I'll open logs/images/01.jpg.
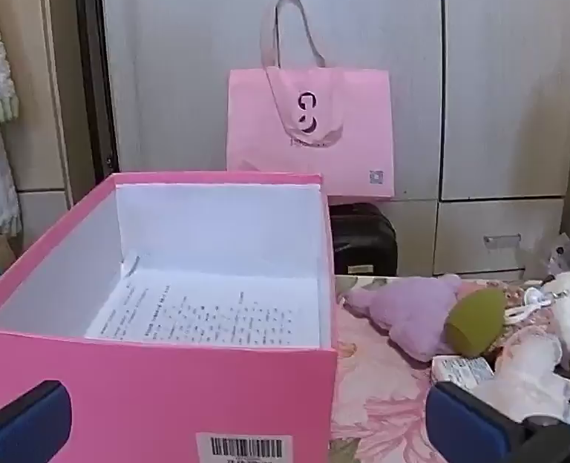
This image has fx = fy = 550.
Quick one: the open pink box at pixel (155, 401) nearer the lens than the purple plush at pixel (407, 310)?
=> yes
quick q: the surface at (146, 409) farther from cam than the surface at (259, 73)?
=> no
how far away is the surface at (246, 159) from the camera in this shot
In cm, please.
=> approx. 102.8 centimetres
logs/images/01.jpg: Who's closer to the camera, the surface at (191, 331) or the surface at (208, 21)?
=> the surface at (191, 331)
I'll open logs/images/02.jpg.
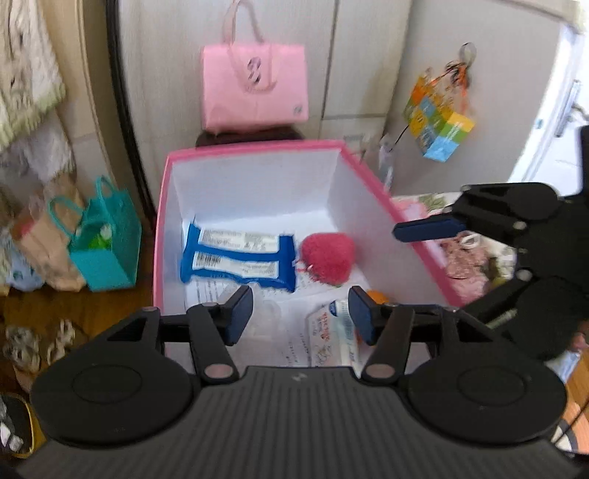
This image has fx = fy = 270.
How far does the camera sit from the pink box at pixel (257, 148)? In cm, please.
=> approx. 29.2 centimetres
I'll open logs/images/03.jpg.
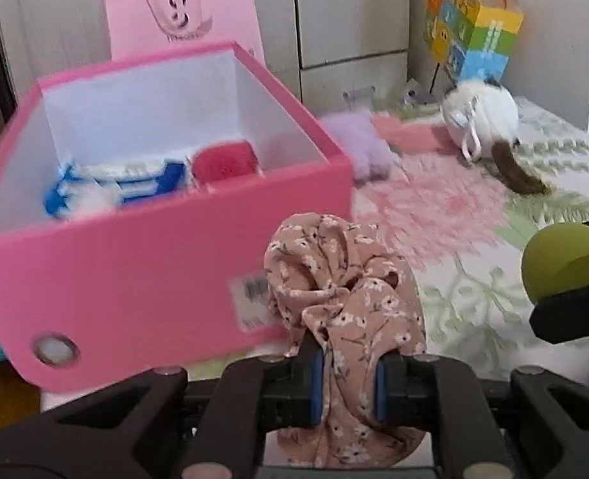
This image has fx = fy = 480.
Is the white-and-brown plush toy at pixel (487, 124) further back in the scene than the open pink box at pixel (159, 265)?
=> yes
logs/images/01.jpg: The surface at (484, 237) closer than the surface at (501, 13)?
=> no
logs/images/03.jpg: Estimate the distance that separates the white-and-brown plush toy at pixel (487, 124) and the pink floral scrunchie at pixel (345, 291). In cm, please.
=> approx. 32.4 centimetres
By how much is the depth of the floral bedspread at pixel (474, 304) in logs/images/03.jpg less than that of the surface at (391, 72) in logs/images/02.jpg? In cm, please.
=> 69.4 centimetres
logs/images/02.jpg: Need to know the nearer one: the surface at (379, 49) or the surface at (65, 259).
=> the surface at (65, 259)
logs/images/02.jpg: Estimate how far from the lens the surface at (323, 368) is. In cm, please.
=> approx. 6.2 centimetres
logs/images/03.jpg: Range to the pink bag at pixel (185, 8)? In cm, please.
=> approx. 89.0 centimetres
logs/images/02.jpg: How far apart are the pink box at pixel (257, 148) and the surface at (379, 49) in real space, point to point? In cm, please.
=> approx. 92.9 centimetres
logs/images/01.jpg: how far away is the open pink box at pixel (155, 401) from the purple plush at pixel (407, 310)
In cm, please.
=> approx. 23.9 centimetres
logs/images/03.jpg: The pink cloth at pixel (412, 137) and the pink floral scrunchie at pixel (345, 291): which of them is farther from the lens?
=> the pink cloth
